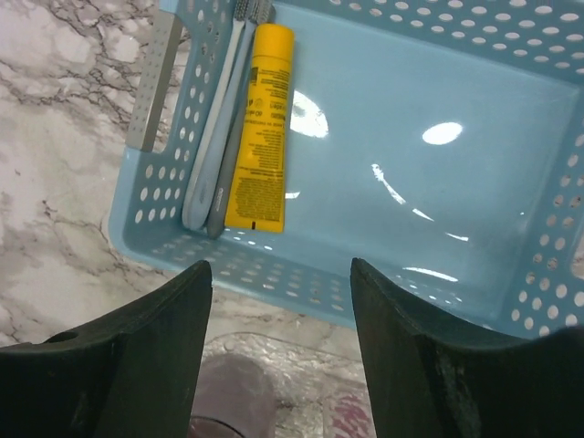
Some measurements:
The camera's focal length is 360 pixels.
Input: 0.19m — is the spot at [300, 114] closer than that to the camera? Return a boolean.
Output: false
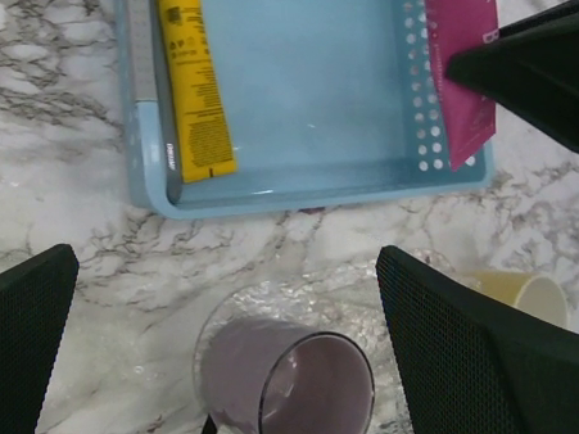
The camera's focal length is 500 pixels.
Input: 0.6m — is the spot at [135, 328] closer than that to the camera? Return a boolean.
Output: true
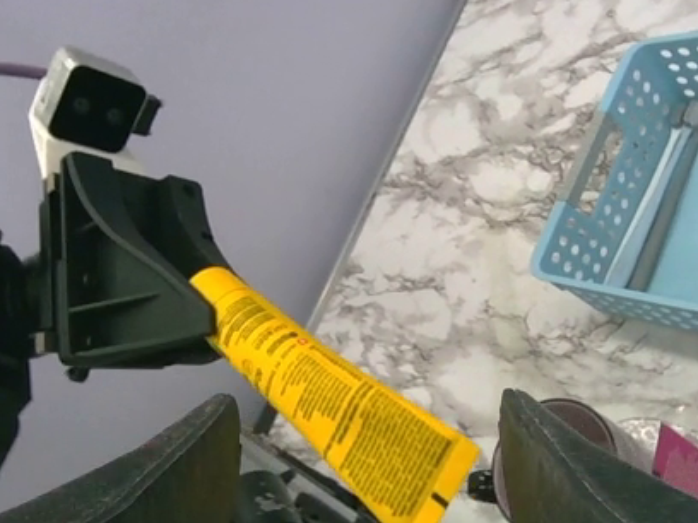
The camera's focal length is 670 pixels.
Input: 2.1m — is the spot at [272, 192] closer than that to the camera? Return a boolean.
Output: true
